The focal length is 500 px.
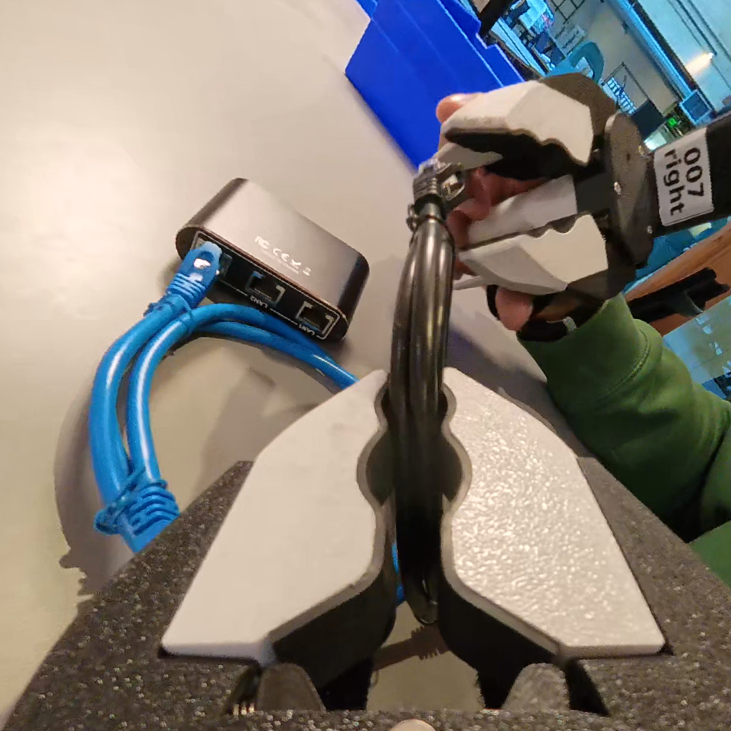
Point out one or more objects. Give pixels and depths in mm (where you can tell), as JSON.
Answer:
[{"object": "grey table", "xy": [17, 114], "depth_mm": 215}, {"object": "blue cord", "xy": [125, 401]}, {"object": "black switch", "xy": [272, 254], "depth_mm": 221}, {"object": "coiled black cord", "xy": [419, 312]}, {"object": "blue bin", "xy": [419, 50], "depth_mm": 468}]

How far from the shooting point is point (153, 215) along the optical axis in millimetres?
229

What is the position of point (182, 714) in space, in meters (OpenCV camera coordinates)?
(-0.020, 0.040, 0.055)

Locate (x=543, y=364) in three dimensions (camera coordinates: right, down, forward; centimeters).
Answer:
(14.8, 0.1, 39.0)

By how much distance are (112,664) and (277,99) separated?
38.8 centimetres

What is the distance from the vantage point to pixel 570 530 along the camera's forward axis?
0.242 ft

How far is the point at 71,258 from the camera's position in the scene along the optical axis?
0.622ft

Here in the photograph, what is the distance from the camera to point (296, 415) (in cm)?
21.1

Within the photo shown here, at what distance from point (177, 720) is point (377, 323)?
25.0 centimetres

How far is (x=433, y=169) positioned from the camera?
6.28 inches

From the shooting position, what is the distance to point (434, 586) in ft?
0.370

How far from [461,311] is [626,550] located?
0.321 metres

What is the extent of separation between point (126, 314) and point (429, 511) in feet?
0.449

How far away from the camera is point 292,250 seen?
0.230 metres

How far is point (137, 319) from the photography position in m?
0.191
